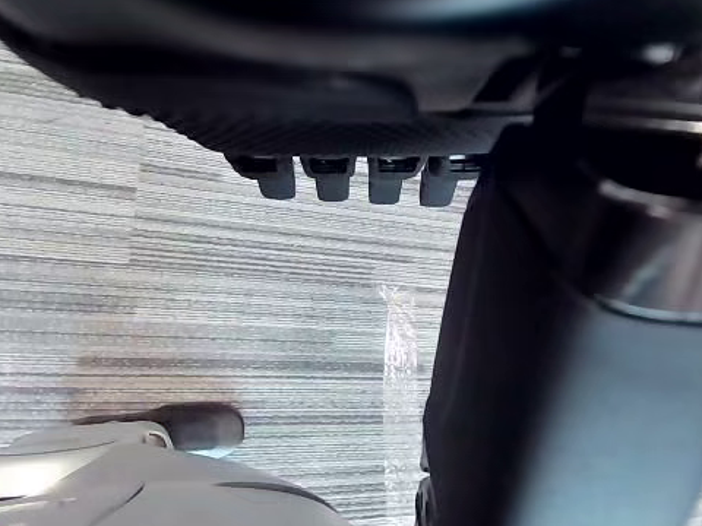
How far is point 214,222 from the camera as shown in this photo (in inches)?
21.82

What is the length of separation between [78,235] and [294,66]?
565 millimetres

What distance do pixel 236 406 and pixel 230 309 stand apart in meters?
0.118

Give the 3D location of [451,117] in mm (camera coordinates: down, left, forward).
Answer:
(-16, -11, 47)

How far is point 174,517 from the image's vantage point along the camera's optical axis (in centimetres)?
15.6

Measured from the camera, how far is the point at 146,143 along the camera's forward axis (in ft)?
1.793

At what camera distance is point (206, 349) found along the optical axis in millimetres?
533

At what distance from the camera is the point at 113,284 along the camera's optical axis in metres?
0.517

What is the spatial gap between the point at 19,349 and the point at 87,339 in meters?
0.065

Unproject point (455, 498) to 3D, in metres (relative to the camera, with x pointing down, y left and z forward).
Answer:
(0.027, -0.012, 0.050)

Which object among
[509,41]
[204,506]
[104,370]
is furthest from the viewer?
[104,370]

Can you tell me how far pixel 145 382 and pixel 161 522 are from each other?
1.314 ft

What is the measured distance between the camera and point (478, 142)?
0.052 m

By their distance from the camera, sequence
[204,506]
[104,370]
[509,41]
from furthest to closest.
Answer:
[104,370] > [204,506] > [509,41]

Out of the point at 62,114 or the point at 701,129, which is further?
the point at 62,114

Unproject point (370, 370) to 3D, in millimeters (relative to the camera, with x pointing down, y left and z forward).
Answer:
(143, -26, 583)

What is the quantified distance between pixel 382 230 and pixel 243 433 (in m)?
0.313

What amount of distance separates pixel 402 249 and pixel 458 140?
1.862ft

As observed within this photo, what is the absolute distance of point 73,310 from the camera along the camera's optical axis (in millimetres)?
504

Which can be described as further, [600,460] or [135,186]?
[135,186]

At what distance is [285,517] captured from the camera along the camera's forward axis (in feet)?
0.522

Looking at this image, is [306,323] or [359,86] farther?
[306,323]

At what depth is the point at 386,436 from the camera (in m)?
0.579
